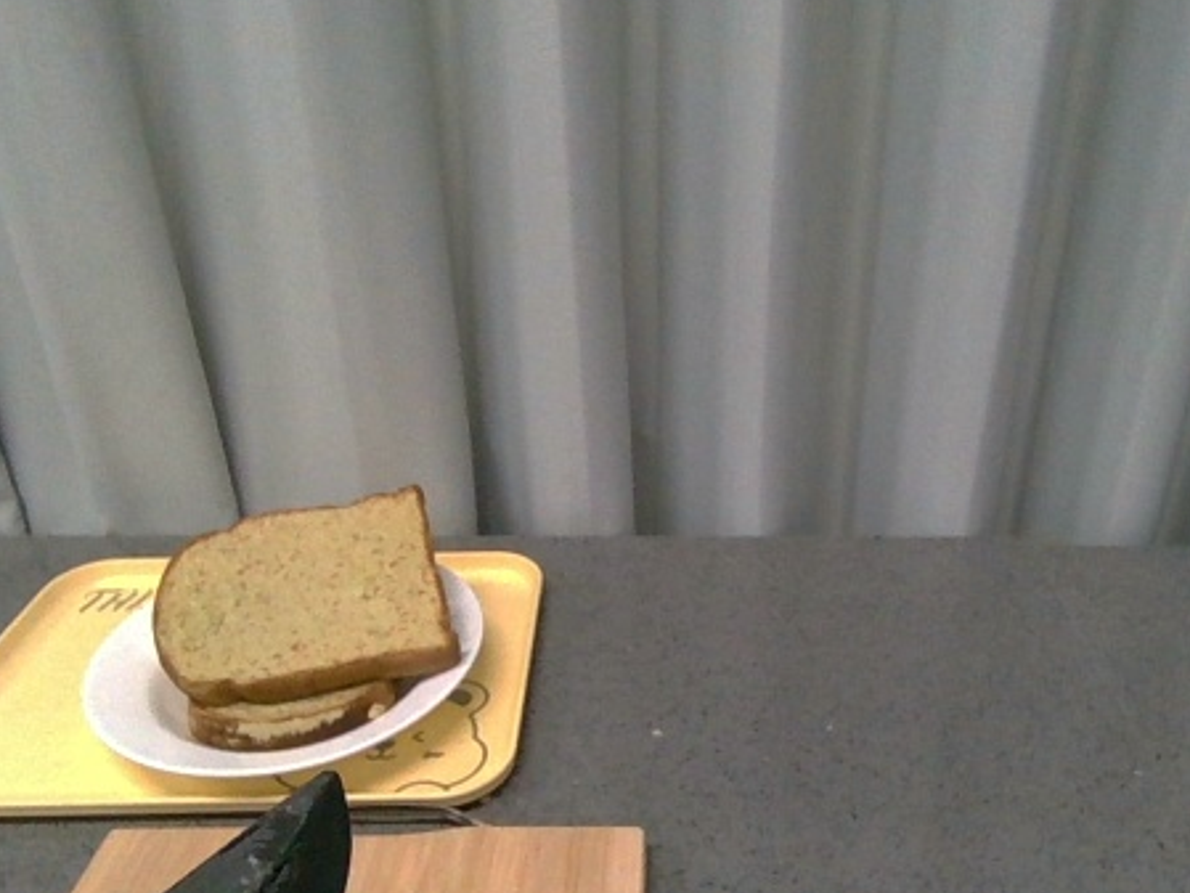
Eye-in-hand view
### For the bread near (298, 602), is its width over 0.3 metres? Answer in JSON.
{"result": false}

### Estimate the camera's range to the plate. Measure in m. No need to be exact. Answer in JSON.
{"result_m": 0.52}

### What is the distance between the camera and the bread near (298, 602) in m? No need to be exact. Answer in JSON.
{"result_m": 0.51}

